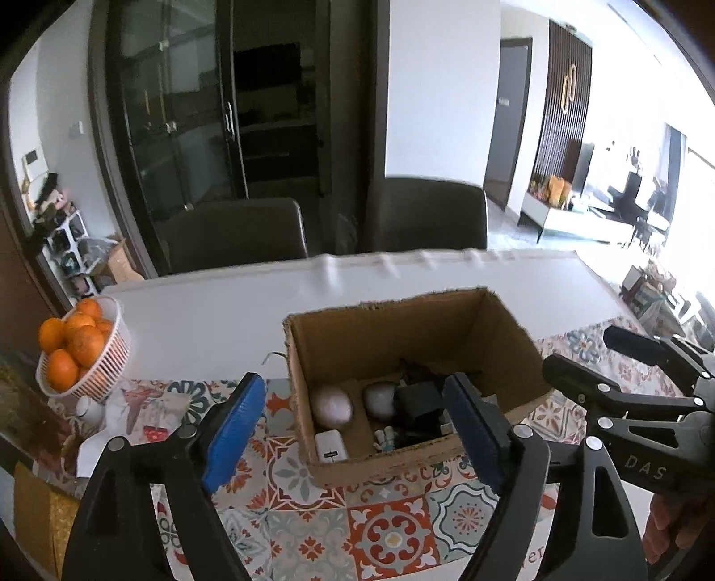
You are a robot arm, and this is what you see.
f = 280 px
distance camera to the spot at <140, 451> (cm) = 6
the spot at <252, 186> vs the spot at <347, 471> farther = spot at <252, 186>
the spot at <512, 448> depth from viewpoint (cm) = 7
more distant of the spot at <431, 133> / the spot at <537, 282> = spot at <431, 133>
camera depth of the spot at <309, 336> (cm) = 28
